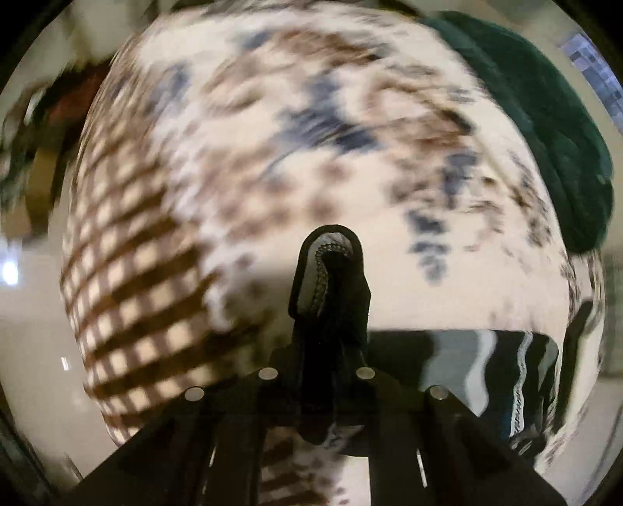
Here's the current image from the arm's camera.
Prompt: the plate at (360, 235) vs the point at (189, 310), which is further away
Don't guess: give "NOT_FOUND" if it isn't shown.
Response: NOT_FOUND

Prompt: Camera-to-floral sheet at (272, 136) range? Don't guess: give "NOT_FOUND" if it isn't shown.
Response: 15.9 cm

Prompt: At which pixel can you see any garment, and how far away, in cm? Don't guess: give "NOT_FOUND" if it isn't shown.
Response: (502, 373), 17.1 cm

